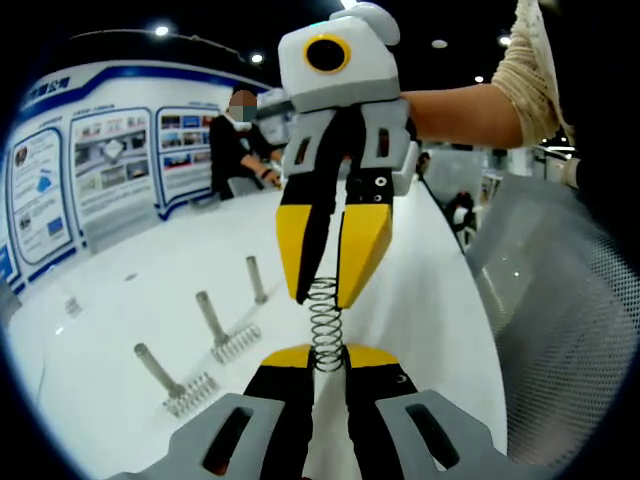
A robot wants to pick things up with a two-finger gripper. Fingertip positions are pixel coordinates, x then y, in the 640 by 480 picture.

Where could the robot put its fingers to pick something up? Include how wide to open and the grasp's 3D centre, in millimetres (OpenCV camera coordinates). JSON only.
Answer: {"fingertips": [[191, 325], [233, 315]], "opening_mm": 45, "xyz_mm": [-105, 71, 171]}

